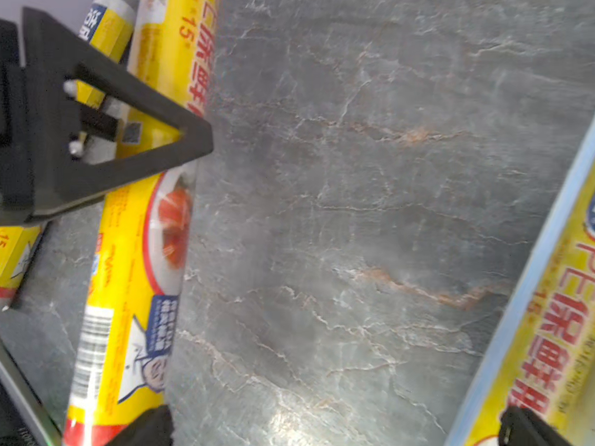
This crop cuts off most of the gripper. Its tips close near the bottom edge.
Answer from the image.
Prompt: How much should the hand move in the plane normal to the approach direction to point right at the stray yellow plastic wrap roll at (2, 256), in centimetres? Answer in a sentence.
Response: The sideways and vertical offset from the gripper's axis to the stray yellow plastic wrap roll at (2, 256) is 29.4 centimetres to the left and 6.9 centimetres down.

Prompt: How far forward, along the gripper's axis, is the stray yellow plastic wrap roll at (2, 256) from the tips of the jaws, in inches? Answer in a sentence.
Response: Projected onto the approach axis, the distance from the fingertips to the stray yellow plastic wrap roll at (2, 256) comes to 8.2 inches.

